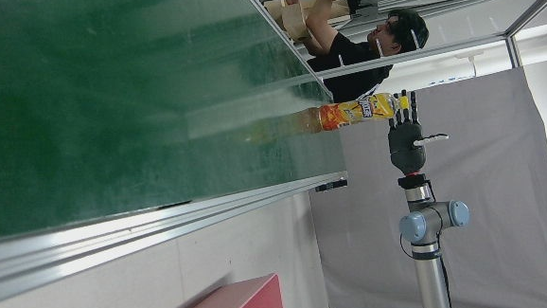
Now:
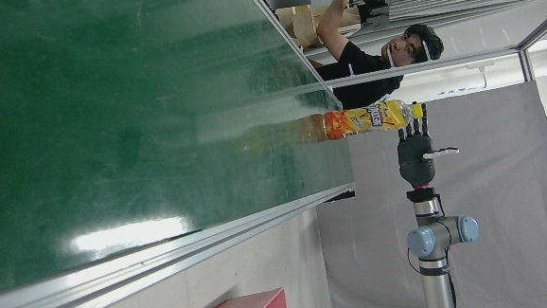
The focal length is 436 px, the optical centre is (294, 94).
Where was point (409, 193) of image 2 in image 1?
[400, 180]
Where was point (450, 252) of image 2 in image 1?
[442, 237]
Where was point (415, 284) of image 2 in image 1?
[408, 269]
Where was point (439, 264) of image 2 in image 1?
[431, 249]
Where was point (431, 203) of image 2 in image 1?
[422, 189]
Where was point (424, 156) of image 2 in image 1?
[414, 143]
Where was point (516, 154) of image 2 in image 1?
[505, 139]
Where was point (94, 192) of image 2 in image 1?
[78, 157]
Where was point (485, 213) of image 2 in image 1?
[475, 198]
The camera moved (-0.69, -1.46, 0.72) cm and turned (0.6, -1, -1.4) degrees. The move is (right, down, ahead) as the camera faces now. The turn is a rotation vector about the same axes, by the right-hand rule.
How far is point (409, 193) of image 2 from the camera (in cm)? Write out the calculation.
Match in image 1: (400, 180)
Lens distortion: small
Corrected for the turn = (400, 180) rotated by (-0.6, 1, 1.4) degrees = (406, 188)
Disparity in y = 188 - 193 = -5 px, too small to triangulate
Depth by eye ≈ 135.9 cm
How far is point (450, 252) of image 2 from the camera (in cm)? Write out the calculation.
Match in image 1: (442, 237)
Lens distortion: small
Corrected for the turn = (442, 237) rotated by (-0.6, 1, 1.4) degrees = (447, 247)
Disparity in y = 247 - 252 = -5 px, too small to triangulate
Depth by eye ≈ 162.4 cm
